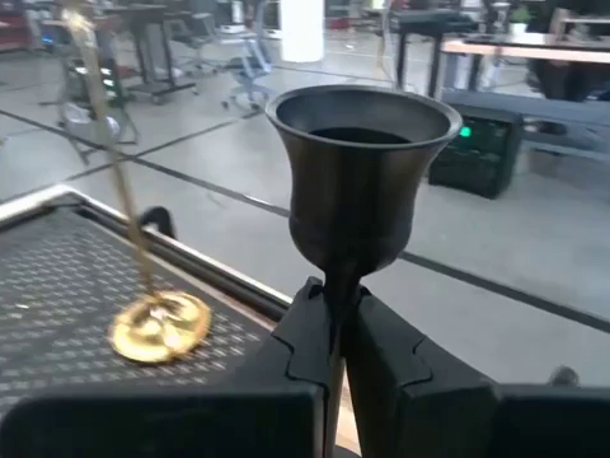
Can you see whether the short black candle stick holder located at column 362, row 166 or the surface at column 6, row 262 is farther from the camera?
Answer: surface at column 6, row 262
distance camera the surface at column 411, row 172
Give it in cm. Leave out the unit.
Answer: 8.1
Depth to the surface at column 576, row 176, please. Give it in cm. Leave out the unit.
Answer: 291.2
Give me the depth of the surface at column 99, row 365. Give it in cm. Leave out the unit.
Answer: 42.6
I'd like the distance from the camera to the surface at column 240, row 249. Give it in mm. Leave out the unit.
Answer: 2119
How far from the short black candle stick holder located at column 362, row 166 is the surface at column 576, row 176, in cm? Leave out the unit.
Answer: 342.4
